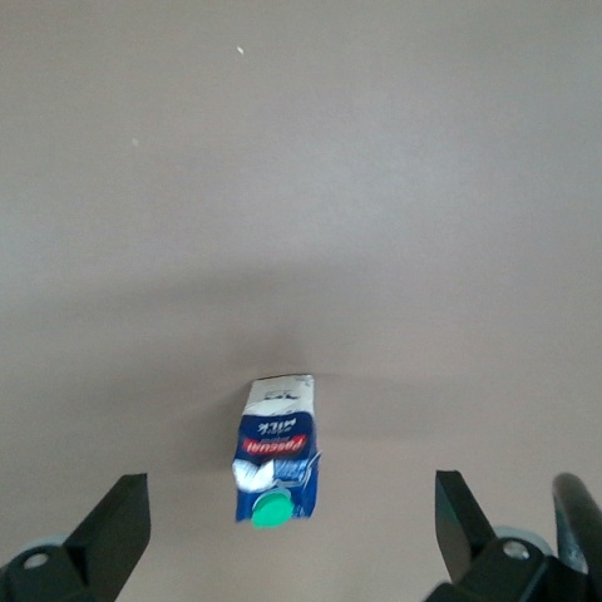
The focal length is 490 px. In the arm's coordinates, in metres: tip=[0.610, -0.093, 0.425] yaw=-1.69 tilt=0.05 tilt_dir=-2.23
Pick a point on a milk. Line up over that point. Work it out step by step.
Milk: pixel (277, 452)
Going straight down, the gripper lands at: (297, 303)
Gap right in the picture ≈ -0.014 m
Gap up in the picture ≈ -0.074 m
Picture right, in the arm's axes = (cos(yaw), sin(yaw)) = (cos(-1.69), sin(-1.69)) = (-0.119, -0.993)
Picture up, in the arm's axes = (-sin(yaw), cos(yaw)) = (0.993, -0.119)
Move = gap right · picture right + gap up · picture up = -0.014 · (-0.119, -0.993) + (-0.074) · (0.993, -0.119) = (-0.072, 0.023) m
Goal = tip + move = (0.610, -0.093) + (-0.072, 0.023) = (0.538, -0.070) m
Distance to move = √((-0.072)² + 0.023²) = 0.076 m
Lined up before the move (within 0.02 m)? 0.076 ≥ 0.02, so no
